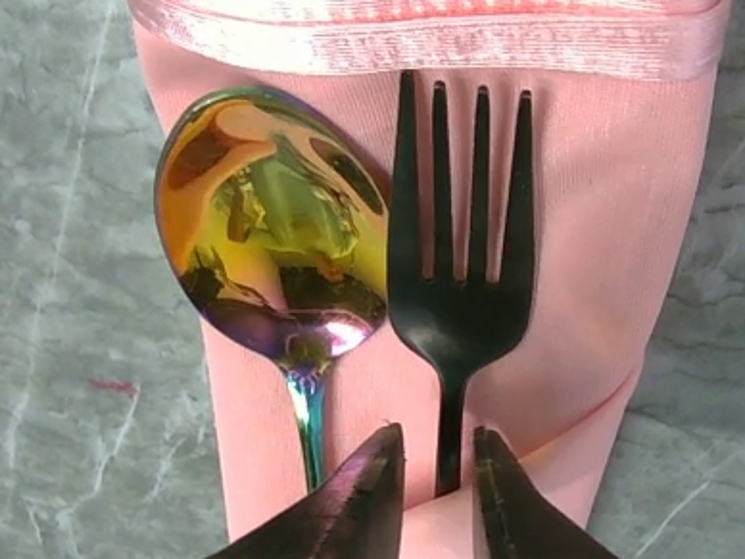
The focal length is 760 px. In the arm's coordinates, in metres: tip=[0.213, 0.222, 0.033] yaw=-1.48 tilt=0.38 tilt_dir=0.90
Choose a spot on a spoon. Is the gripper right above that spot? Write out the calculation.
Spoon: at (269, 214)
Spot straight below the gripper: (438, 439)
Offset right in the picture ≈ -0.027 m
Offset up in the picture ≈ 0.049 m
Picture right, in the arm's axes = (cos(yaw), sin(yaw)) = (cos(-1.48), sin(-1.48)) = (0.091, -0.996)
Picture up, in the arm's axes = (-sin(yaw), cos(yaw)) = (0.996, 0.091)
Move = offset right × picture right + offset up × picture up = -0.027 × (0.091, -0.996) + 0.049 × (0.996, 0.091) = (0.046, 0.031) m
Goal = tip + move = (0.213, 0.222) + (0.046, 0.031) = (0.259, 0.253) m
Distance to move = √(0.046² + 0.031²) = 0.055 m
Lined up (within 0.02 m)? 0.055 ≥ 0.02, so no
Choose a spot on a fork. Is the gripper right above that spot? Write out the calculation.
Fork: at (457, 321)
Spot straight below the gripper: (438, 439)
Offset right in the picture ≈ 0.004 m
Offset up in the picture ≈ 0.030 m
Picture right, in the arm's axes = (cos(yaw), sin(yaw)) = (cos(-1.48), sin(-1.48)) = (0.091, -0.996)
Picture up, in the arm's axes = (-sin(yaw), cos(yaw)) = (0.996, 0.091)
Move = offset right × picture right + offset up × picture up = 0.004 × (0.091, -0.996) + 0.030 × (0.996, 0.091) = (0.030, -0.001) m
Goal = tip + move = (0.213, 0.222) + (0.030, -0.001) = (0.243, 0.221) m
Distance to move = √(0.030² + (-0.001)²) = 0.030 m
Lined up (within 0.02 m)? 0.030 ≥ 0.02, so no
